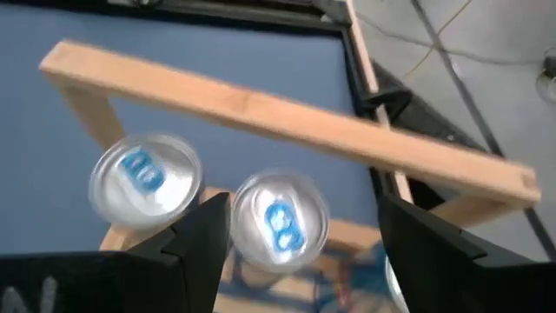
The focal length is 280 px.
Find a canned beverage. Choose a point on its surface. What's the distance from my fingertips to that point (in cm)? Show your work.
Where the fingertips would meet: pixel (309, 206), depth ≈ 10.9 cm
Canned beverage: pixel (145, 183), depth ≈ 13.4 cm
Ahead = object depth − fingertip depth = 13.4 − 10.9 = 2.5 cm
Right of the fingertips ≈ -7.6 cm
Down from the fingertips ≈ -0.6 cm
Straight-line distance = √(ahead² + right² + down²) = √(2.5² + (-7.6)² + (-0.6)²) = 8.0 cm
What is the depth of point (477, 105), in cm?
162.9
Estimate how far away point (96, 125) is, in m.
0.16
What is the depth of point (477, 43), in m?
1.95
